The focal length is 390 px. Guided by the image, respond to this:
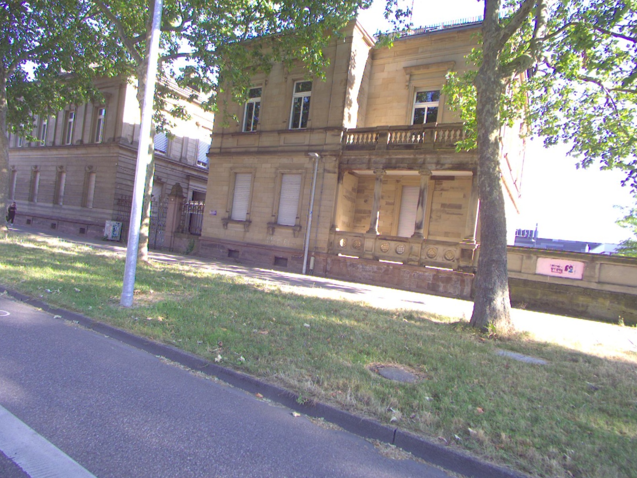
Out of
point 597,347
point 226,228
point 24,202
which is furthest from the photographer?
point 24,202

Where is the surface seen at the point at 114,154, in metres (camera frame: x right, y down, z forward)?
(-11.77, -4.66, 22.36)

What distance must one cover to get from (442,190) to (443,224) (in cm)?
125

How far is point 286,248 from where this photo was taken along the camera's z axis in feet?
52.4

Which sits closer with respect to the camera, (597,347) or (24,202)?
(597,347)

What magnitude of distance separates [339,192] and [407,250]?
3438 mm

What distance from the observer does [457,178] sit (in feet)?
48.5

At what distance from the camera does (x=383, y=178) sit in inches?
569

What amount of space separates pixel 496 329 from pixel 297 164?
428 inches

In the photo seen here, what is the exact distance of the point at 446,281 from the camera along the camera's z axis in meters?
12.9

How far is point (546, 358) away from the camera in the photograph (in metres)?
6.09

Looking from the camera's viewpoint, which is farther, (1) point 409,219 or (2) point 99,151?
(2) point 99,151

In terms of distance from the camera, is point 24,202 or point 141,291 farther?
point 24,202

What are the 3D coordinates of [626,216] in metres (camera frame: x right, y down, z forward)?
(12.85, -0.87, 16.96)

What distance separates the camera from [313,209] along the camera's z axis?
50.7ft

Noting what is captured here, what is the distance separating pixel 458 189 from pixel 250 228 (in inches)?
335

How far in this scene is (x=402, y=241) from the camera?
542 inches

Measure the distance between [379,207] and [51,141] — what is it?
24.0m

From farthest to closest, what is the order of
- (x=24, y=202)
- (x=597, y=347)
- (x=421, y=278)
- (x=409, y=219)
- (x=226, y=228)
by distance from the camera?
(x=24, y=202), (x=226, y=228), (x=409, y=219), (x=421, y=278), (x=597, y=347)

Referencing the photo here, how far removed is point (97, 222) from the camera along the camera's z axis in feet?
74.9

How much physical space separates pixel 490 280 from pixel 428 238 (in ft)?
26.5

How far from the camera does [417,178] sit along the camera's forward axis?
50.9 ft

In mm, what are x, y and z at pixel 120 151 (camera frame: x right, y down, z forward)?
(-11350, -4805, 22290)
